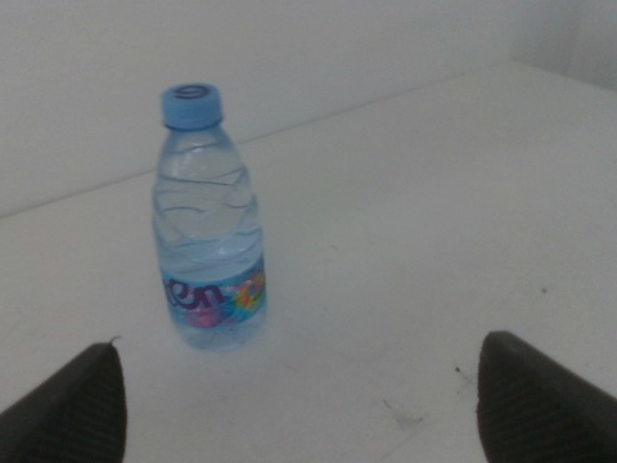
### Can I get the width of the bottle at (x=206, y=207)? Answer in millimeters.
It's about 62 millimeters across.

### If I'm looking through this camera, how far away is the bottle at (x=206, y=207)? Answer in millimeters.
Roughly 317 millimeters from the viewpoint.

